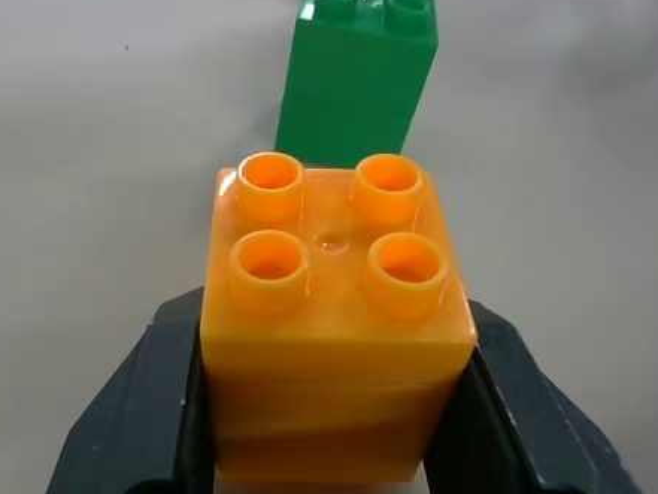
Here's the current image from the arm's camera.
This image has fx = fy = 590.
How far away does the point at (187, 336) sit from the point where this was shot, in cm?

7.2 centimeters.

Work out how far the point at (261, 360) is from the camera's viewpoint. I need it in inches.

2.7 inches.

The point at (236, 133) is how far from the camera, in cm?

16.6 centimeters.

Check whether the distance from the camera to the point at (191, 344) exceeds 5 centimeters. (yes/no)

Yes.

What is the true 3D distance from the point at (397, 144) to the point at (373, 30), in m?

0.028 meters.

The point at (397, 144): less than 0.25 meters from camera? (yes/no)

Yes.

